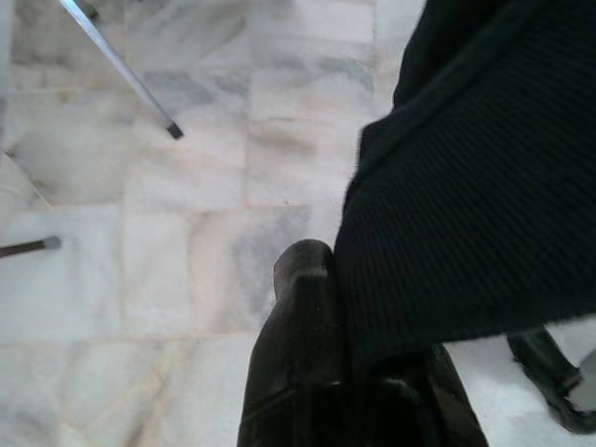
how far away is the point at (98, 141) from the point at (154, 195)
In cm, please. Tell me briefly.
Around 20.3 centimeters, point to point.
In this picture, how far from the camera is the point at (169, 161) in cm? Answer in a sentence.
I'd say 84.2 centimeters.
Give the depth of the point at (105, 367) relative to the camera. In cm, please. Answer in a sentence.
It's about 74.9 centimeters away.
